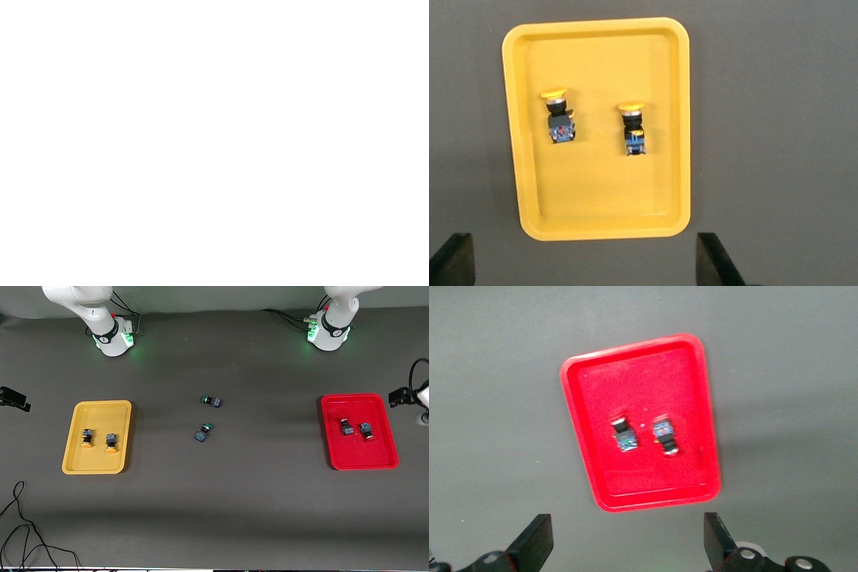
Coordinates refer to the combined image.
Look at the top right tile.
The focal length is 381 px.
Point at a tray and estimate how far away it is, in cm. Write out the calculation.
Pixel: (600, 196)
Edges: (594, 21), (603, 239)
Apparent span = sqrt((603 - 594)**2 + (239 - 21)**2) = 218 px
True span ~ 33.7 cm
Depth = focal length * true span / apparent span = 381 * 33.7 / 218 = 58.9 cm
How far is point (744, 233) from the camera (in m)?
0.620
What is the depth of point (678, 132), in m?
0.577
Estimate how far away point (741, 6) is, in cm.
54.7
